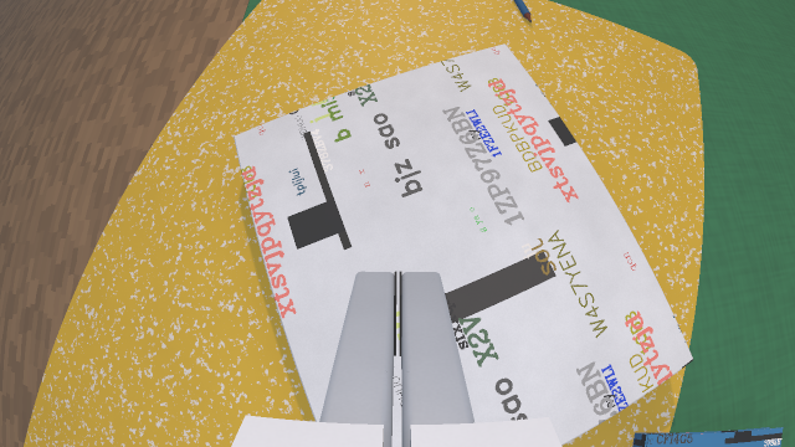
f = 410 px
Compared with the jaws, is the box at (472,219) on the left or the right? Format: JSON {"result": "right"}
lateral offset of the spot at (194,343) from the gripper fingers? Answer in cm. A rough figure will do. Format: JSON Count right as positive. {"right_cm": -13}
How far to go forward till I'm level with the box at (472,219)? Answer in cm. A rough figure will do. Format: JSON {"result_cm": 8}
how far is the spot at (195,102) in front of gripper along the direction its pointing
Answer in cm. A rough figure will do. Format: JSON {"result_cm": 18}
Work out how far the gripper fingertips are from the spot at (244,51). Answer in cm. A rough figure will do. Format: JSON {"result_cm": 28}
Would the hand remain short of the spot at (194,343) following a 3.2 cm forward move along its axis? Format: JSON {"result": true}
